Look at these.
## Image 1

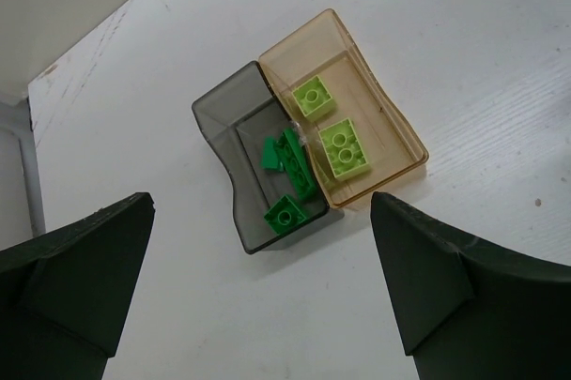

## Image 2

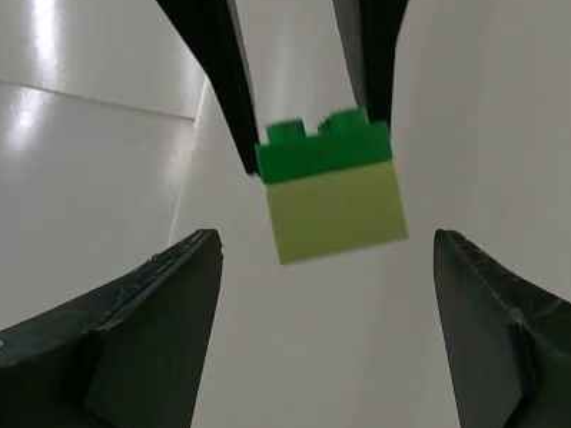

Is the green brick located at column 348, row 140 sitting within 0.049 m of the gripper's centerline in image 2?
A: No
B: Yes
B: Yes
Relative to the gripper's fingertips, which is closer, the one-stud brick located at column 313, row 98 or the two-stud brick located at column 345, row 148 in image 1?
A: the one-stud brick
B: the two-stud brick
B: the two-stud brick
